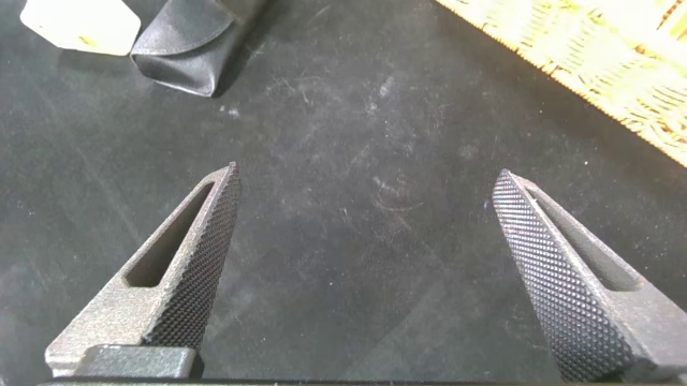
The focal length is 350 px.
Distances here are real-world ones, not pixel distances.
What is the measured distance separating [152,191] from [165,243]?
222 millimetres

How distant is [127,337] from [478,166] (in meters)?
0.233

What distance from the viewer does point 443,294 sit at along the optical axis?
0.762 ft

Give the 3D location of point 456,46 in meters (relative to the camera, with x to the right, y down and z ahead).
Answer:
(0.091, -0.118, 0.273)

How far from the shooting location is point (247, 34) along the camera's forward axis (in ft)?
1.015

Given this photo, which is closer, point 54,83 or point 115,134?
point 115,134

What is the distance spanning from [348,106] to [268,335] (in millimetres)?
181

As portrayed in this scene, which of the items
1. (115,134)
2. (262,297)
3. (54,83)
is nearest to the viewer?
(262,297)

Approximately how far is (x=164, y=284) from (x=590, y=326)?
0.321ft

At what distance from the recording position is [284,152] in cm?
27.6

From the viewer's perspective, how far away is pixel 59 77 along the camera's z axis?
335 millimetres

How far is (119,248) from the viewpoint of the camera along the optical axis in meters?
0.281

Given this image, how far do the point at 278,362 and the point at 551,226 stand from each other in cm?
20.5

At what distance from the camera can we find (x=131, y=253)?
0.277 metres

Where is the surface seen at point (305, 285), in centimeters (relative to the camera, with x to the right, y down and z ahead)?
(-2.5, 6.4, 24.9)

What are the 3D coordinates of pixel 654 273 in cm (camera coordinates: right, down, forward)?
(19.5, 4.8, 21.4)

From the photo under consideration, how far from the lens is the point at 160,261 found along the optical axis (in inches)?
3.60

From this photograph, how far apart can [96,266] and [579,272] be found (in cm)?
32.6

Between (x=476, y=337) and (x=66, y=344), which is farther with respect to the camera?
(x=476, y=337)

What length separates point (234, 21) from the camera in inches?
11.68

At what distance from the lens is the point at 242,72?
0.301 m

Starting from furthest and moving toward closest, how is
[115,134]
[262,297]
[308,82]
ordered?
1. [115,134]
2. [308,82]
3. [262,297]

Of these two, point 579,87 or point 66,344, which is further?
point 579,87
